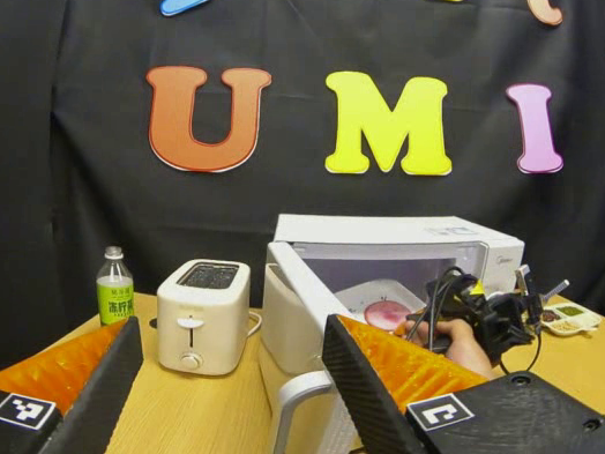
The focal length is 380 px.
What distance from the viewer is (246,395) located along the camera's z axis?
474 mm

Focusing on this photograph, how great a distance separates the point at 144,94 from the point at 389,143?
64.0cm

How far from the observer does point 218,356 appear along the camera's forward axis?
495 millimetres

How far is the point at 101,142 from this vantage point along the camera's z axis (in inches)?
30.88

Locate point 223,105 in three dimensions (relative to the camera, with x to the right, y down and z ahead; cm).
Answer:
(-18.9, -33.2, 83.2)

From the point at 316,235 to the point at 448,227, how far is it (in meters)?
0.283

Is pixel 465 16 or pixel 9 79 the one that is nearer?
pixel 9 79

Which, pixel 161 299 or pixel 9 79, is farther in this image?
pixel 9 79

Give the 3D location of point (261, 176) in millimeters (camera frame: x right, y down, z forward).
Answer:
(-97, -137, 866)

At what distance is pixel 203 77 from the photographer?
0.814 meters

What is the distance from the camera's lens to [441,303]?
0.383 metres

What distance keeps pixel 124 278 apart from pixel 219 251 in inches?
14.38

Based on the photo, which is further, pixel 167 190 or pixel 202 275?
pixel 167 190

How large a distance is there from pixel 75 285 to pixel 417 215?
0.929 metres

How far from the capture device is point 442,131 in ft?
2.998

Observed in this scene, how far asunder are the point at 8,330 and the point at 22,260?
213 mm

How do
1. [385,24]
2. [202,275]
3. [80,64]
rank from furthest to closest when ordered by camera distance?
[385,24]
[80,64]
[202,275]

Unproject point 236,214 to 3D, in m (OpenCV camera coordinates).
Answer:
(-0.156, -0.033, 0.864)

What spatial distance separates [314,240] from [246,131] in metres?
0.447

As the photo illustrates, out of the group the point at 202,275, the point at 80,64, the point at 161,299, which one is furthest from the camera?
the point at 80,64

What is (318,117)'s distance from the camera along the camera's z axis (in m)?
0.875

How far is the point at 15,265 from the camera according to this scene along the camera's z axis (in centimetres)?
68.1

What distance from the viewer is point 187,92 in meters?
0.813
